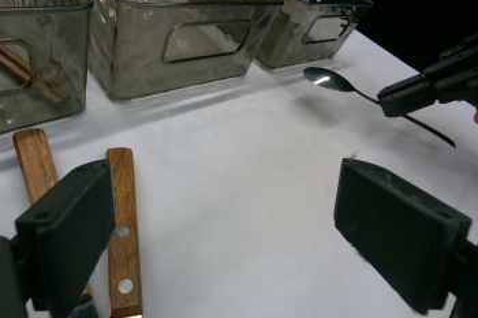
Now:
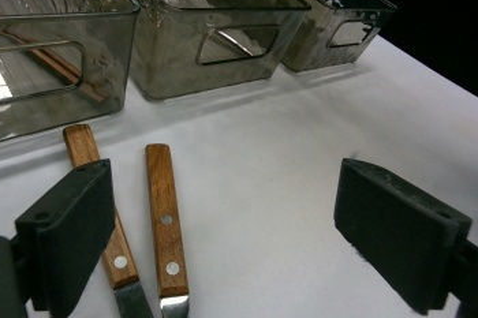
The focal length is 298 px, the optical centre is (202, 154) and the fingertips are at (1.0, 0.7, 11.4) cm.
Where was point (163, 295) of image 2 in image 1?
[113, 316]
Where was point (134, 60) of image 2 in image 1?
[96, 58]
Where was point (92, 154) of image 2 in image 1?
[44, 162]
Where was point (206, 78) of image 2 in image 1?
[176, 76]
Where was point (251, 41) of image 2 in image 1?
[226, 37]
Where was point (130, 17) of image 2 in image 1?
[83, 11]
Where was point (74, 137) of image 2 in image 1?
[25, 142]
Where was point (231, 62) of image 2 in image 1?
[201, 59]
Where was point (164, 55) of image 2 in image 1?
[126, 52]
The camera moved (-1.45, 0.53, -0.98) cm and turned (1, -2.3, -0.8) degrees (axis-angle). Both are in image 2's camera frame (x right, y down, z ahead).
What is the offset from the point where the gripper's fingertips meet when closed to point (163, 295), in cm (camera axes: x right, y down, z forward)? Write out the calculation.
Same point in image 1: (113, 316)
Lens distortion: small
Without the rotation = (113, 316) rotated by (-1, 2.3, 0.8) degrees = (123, 320)
Disparity in x = 123 - 163 = -40 px
Pixels from centre = 123 - 202 = -79 px
Depth = (focal length · move right - pixels from centre · move ahead) / disparity = (298 · (-1.45) - (-79) · (-0.98)) / (-40) = (-432.1 - 77.42) / (-40) = -509.52 / (-40) = 12.7 cm
Right of the camera = (x - centre x) · depth / focal length = (163 - 202) · 12.7 / 298 = -1.7 cm
Down from the camera = (y - centre y) · depth / focal length = (295 - 154) · 12.7 / 298 = 6.0 cm
From the fingertips = (right, down, depth) - fingertips = (-1.7, 6.0, 12.7) - (1.0, 0.7, 11.4) = (-2.7, 5.3, 1.3) cm
Would closing now pinch that exact spot? no
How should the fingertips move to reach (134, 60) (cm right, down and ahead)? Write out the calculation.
Same point in image 1: (96, 58)
Lens distortion: small
Without the rotation = (96, 58) rotated by (-1, 2.3, 0.8) degrees = (111, 64)
Disparity in x = 111 - 134 = -23 px
Pixels from centre = 111 - 202 = -91 px
Depth = (focal length · move right - pixels from centre · move ahead) / disparity = (298 · (-1.45) - (-91) · (-0.98)) / (-23) = (-432.1 - 89.18) / (-23) = -521.28 / (-23) = 22.7 cm
Right of the camera = (x - centre x) · depth / focal length = (134 - 202) · 22.7 / 298 = -5.2 cm
Down from the camera = (y - centre y) · depth / focal length = (60 - 154) · 22.7 / 298 = -7.2 cm
From the fingertips = (right, down, depth) - fingertips = (-5.2, -7.2, 22.7) - (1.0, 0.7, 11.4) = (-6.2, -7.9, 11.3) cm
Would closing now pinch that exact spot? no
